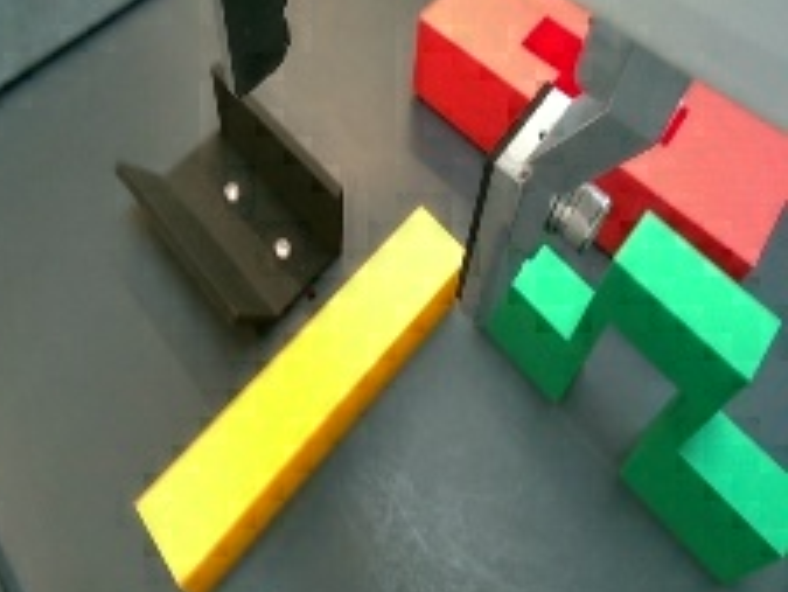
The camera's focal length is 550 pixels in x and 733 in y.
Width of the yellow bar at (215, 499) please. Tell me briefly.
The yellow bar at (215, 499) has a width of 5.1 centimetres.
